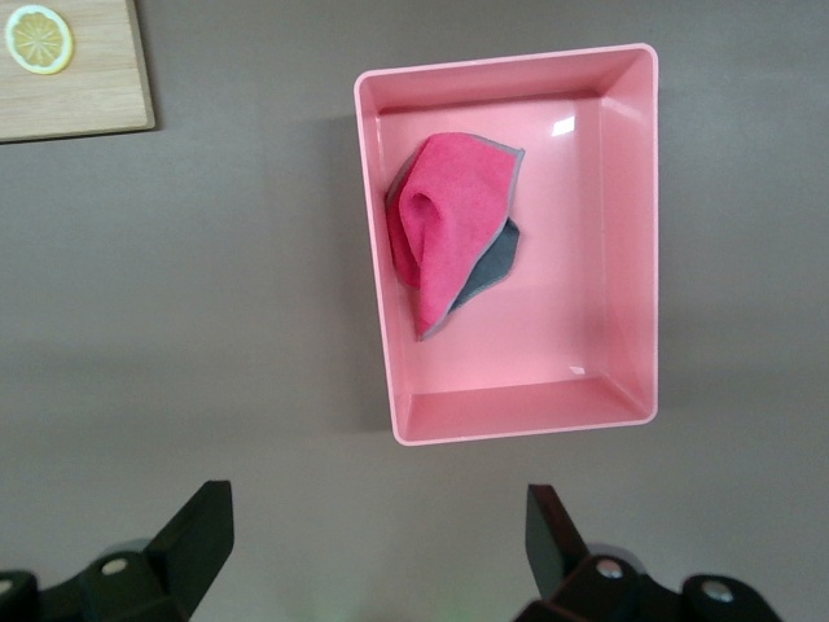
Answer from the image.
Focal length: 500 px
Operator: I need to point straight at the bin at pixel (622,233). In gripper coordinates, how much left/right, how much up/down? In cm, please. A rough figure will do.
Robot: right by 21 and up by 10
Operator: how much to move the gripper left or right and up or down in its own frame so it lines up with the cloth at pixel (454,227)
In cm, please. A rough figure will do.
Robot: right by 5 and up by 10
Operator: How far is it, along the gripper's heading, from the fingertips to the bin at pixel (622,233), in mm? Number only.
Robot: 328
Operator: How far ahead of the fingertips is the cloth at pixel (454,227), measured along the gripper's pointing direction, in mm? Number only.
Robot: 311
